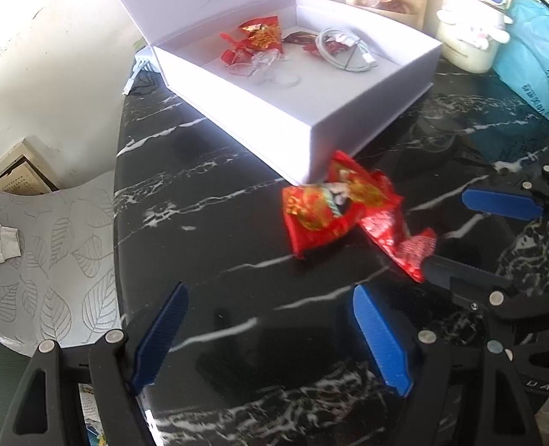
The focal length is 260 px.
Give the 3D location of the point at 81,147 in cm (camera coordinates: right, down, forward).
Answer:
(-54.9, -20.8, 56.3)

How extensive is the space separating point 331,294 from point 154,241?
0.124m

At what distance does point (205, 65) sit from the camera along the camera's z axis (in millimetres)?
266

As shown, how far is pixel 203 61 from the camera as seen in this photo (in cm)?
26.3

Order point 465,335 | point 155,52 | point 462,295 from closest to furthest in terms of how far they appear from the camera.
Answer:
point 462,295 → point 465,335 → point 155,52

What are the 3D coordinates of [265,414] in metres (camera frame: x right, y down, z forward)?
(-0.005, 0.107, 0.116)

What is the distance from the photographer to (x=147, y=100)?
253 mm

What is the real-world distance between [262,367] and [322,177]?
0.128m

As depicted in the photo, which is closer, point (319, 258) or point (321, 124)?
point (321, 124)

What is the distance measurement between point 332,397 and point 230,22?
37.2cm

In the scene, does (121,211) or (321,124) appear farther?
(121,211)

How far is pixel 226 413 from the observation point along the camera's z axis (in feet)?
0.384

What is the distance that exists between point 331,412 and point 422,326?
73 millimetres

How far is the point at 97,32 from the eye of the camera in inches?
13.43

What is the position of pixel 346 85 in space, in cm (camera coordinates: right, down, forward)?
(7.3, -13.6, 22.6)

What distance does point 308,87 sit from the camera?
0.227 meters

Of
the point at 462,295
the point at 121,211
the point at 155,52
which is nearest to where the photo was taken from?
the point at 462,295

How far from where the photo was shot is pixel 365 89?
0.137 metres

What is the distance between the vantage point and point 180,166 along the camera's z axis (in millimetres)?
199

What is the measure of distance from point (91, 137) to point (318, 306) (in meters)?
0.726

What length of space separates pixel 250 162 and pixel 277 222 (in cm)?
5.6

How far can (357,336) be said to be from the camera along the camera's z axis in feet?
0.434

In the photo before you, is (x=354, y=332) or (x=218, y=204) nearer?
(x=354, y=332)
